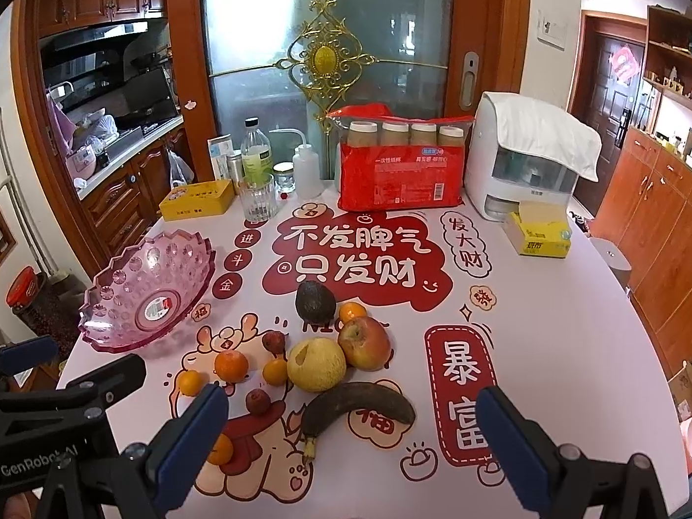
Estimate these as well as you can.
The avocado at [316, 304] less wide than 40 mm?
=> No.
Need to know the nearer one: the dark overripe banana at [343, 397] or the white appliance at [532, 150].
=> The dark overripe banana.
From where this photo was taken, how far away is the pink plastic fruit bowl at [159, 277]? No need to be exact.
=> Roughly 492 mm.
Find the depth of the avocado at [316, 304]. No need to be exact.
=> Roughly 406 mm.
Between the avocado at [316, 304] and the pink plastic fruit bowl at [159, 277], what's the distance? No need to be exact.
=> Roughly 333 mm.
